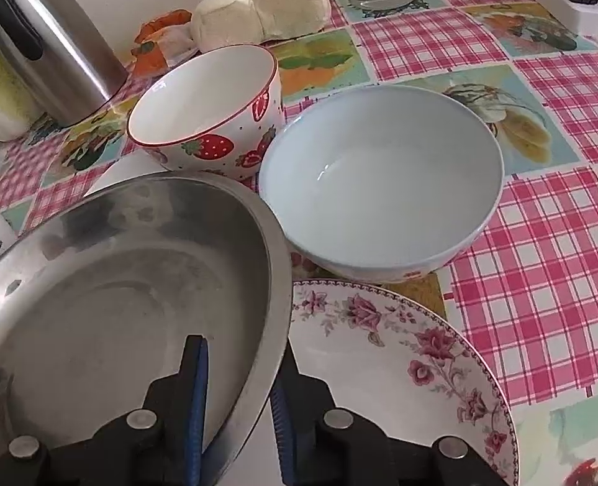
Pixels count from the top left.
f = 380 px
what depth is the pale blue bowl at <381, 178> at
Measure in meters.
=> 0.200 m
What's the camera's distance to the floral plate at <387, 381>, in meters?
=> 0.159 m
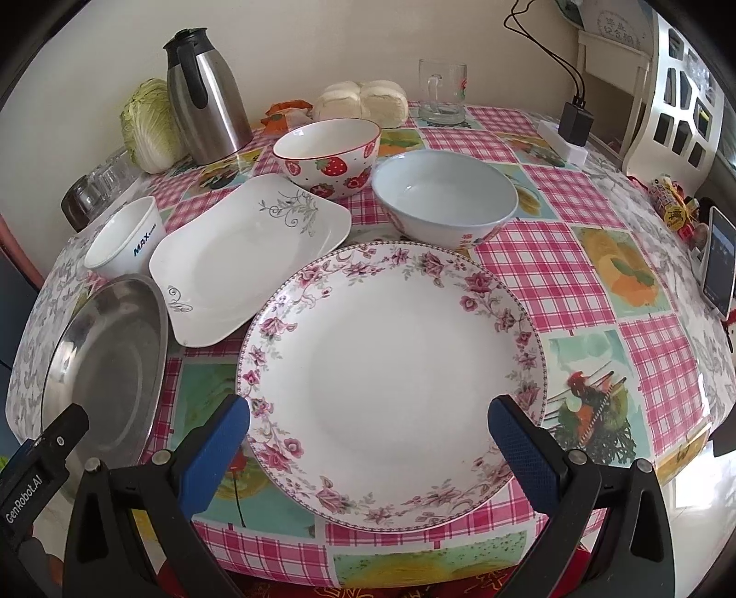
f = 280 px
what depth is the floral plate at <391, 368> at
Measure in meters.
=> 0.172 m
What's the camera's distance to the worktop at <575, 276>, in meters?
=> 0.203 m
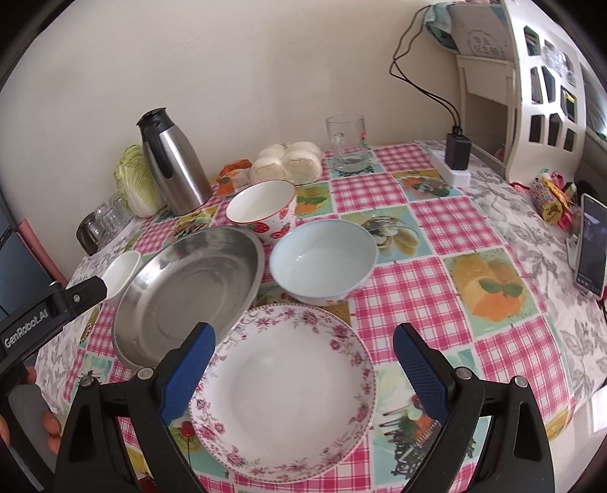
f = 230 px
what depth is the white floral-rimmed plate at <283, 391> at
Measure in meters.
=> 0.199 m
What's the camera's distance to the strawberry-patterned bowl at <262, 209>, in meters?
=> 0.398 m
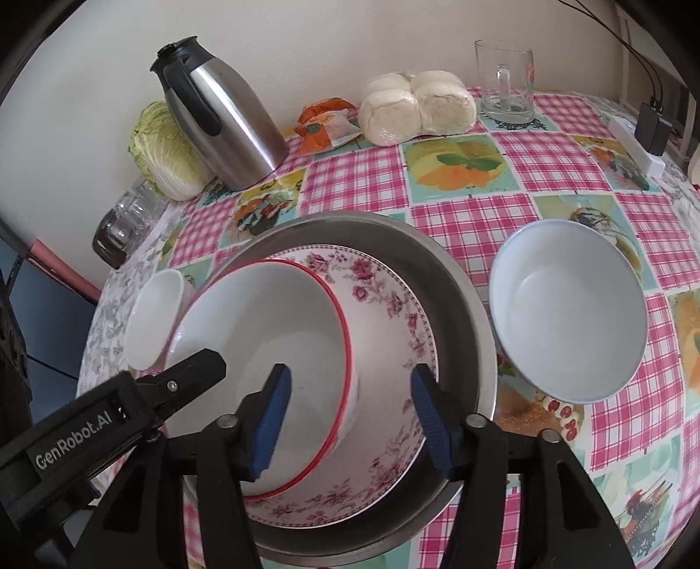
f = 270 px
what depth is the round white bowl at <569, 324> at
Measure in meters.
=> 0.129 m
What's the camera's distance to the red-rimmed white bowl at <263, 333>, in meters?
=> 0.172 m
